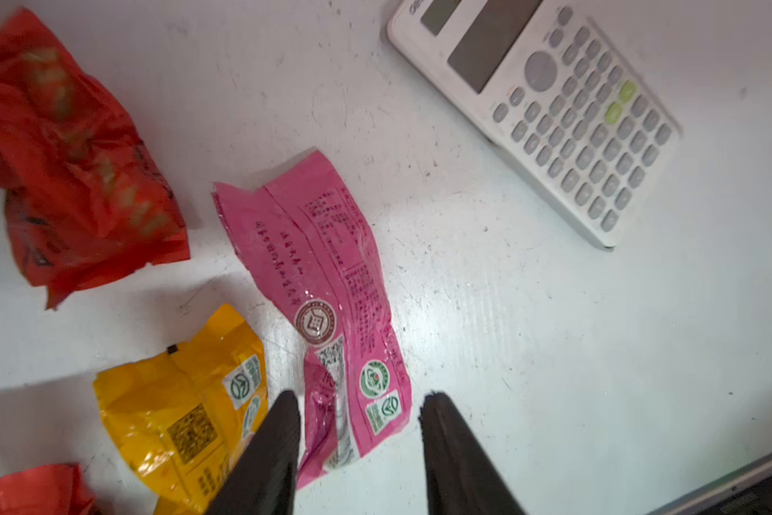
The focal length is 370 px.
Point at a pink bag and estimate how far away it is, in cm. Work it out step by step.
Location: (300, 236)
Edges: (281, 176), (363, 454)
Apparent span = sqrt((363 - 281)^2 + (454 - 176)^2) = 290 px
Physical span ≈ 11.9 cm
Depth = focal length * physical span / apparent span = 370 * 11.9 / 290 = 15.2 cm
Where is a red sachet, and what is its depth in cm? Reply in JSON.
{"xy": [7, 113], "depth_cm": 12.3}
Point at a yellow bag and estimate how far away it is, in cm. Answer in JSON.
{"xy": [181, 404], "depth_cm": 12.7}
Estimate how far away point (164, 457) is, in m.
0.119
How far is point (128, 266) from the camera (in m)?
0.144
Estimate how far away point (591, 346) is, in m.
0.225
